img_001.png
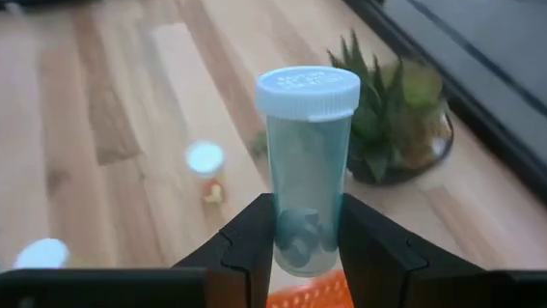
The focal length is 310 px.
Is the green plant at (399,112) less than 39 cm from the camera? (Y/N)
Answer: Y
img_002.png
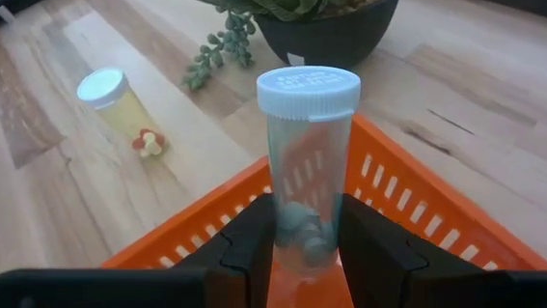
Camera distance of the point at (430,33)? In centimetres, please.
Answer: 23.7 cm
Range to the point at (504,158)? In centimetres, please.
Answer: 16.9 cm
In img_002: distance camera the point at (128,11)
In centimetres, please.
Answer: 34.8 cm
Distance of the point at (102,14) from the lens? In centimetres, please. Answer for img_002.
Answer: 35.5 cm
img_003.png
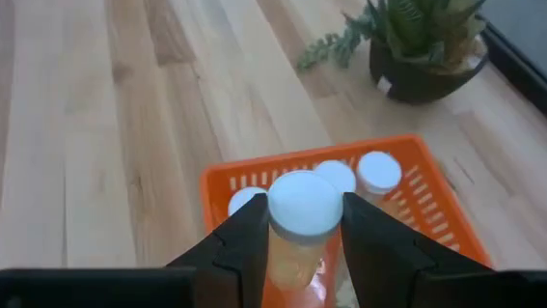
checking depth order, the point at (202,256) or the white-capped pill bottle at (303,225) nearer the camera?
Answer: the point at (202,256)
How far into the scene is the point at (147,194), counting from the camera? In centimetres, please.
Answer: 24.2 cm
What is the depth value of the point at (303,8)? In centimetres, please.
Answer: 38.2 cm
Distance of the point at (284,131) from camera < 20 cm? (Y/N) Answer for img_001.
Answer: Y
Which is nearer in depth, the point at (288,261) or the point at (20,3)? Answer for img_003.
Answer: the point at (288,261)
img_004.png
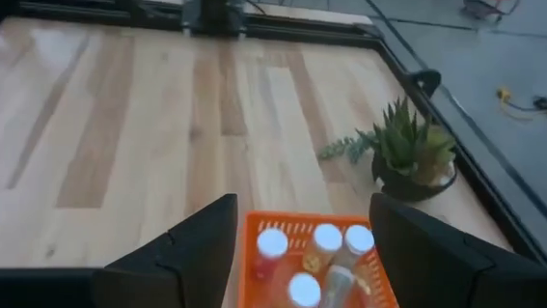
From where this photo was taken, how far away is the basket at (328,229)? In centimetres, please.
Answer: 29.0 cm
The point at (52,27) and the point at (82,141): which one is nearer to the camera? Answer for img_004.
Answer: the point at (82,141)
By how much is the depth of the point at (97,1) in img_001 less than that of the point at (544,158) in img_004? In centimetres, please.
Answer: 159.6 cm
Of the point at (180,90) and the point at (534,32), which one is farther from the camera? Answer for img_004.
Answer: the point at (534,32)
